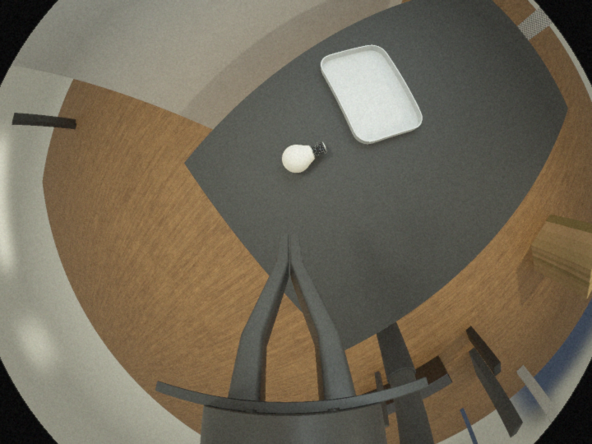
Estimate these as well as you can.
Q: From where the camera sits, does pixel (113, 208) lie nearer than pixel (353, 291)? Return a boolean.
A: False
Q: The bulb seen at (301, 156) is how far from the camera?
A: About 13 inches.
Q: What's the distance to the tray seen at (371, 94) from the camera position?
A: About 13 inches.
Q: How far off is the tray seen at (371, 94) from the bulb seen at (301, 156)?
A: About 8 inches.
